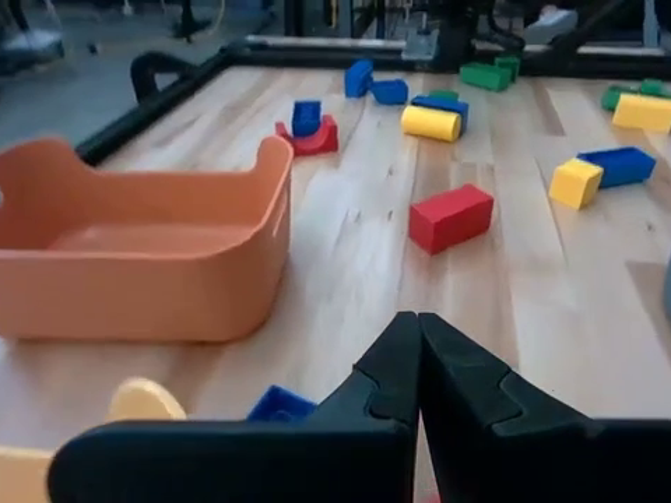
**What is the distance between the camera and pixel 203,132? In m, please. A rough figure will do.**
0.47 metres

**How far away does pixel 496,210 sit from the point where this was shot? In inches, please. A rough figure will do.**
13 inches

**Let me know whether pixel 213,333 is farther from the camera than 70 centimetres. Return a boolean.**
False

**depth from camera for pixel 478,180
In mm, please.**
371 millimetres

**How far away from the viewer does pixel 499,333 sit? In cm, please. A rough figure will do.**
25 centimetres

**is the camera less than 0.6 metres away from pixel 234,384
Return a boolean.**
True

